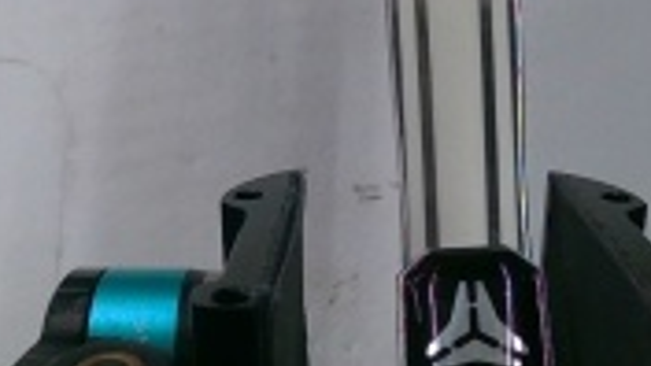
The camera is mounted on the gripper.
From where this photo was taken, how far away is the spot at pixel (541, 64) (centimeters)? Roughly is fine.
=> 26
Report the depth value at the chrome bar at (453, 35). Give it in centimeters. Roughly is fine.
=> 10
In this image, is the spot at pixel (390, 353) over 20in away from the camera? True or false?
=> false
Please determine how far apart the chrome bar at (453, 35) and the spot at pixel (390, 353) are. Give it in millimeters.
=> 153
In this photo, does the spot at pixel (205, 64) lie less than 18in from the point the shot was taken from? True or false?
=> true
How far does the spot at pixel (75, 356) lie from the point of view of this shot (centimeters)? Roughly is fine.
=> 7
